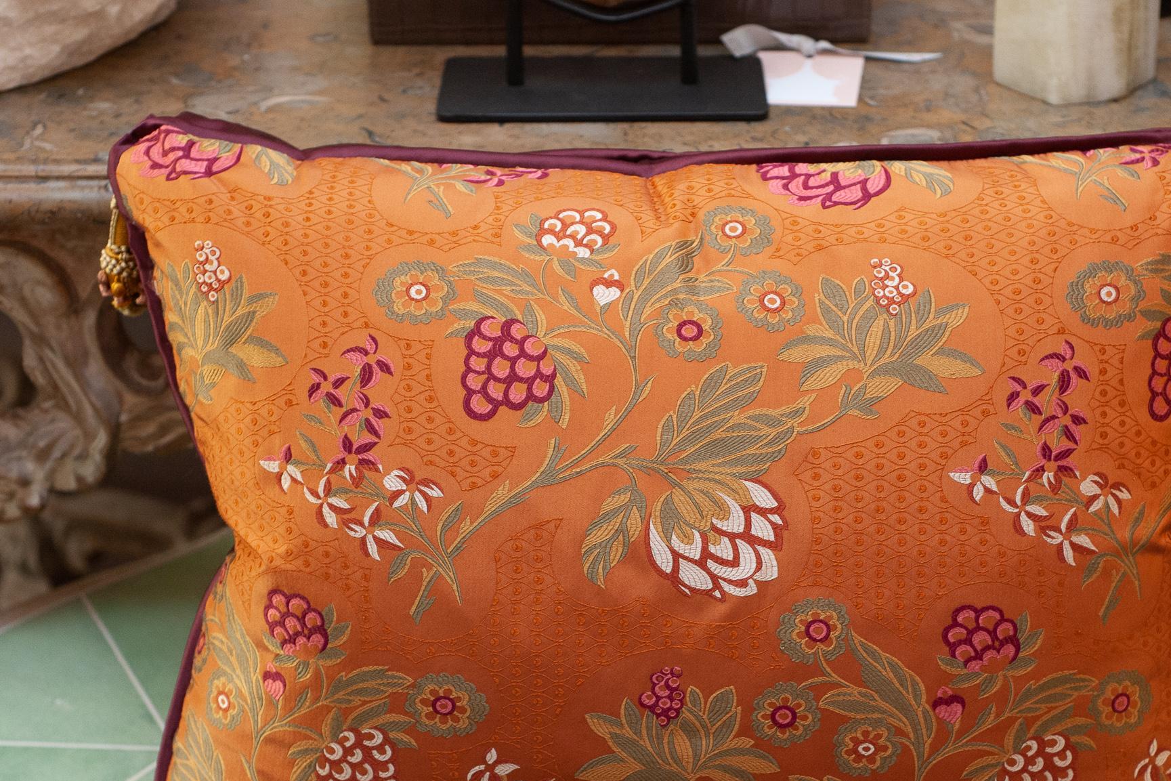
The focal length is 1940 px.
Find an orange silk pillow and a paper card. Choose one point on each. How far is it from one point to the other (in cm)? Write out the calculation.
Orange silk pillow: at (694, 516), depth ≈ 90.6 cm
Paper card: at (812, 78), depth ≈ 118.9 cm
Gap in the image plane ≈ 28.4 cm
Depth gap = 118.9 - 90.6 = 28.3 cm
Total distance = √(gap in the image plane² + depth gap²) = √(28.4² + 28.3²) = 40.1 cm
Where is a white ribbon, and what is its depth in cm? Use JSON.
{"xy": [806, 46], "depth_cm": 121.4}
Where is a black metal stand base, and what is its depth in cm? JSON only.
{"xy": [599, 91], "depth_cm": 116.0}
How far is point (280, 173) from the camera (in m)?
0.941
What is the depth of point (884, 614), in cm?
91.6
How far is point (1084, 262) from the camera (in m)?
0.923
